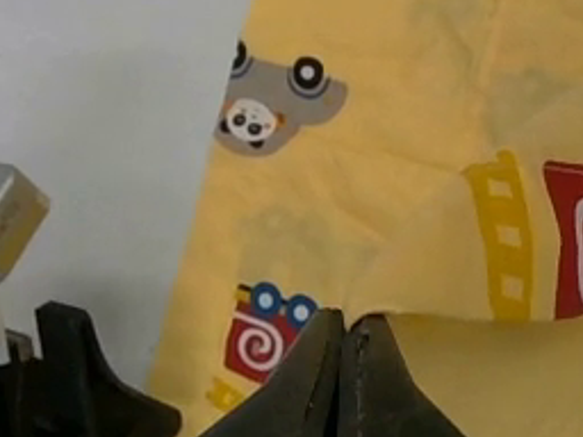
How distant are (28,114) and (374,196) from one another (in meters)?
0.221

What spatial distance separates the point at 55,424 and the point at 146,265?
0.479 ft

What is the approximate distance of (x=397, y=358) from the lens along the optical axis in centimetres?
11.6

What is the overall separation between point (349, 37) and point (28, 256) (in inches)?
8.76

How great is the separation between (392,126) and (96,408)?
19.3 centimetres

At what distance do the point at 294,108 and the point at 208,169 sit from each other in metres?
0.058

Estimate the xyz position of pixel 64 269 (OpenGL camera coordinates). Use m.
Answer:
(-0.125, -0.029, -0.518)

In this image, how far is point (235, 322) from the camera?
475 mm

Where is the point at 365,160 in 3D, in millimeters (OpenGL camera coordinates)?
(38, 29, -453)

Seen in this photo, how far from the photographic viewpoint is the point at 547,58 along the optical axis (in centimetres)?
42.0

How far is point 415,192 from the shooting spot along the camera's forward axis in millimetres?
441

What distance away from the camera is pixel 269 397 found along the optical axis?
4.06 inches

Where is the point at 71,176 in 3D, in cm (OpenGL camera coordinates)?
(-12.3, 2.4, -52.1)

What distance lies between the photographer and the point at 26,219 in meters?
0.352

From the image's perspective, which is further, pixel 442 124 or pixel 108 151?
pixel 108 151

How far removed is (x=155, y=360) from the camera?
491mm

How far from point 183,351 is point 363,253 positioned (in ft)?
0.370

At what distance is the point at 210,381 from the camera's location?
1.566 ft

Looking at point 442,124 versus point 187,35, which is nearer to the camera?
point 442,124

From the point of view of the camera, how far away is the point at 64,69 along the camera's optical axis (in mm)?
534
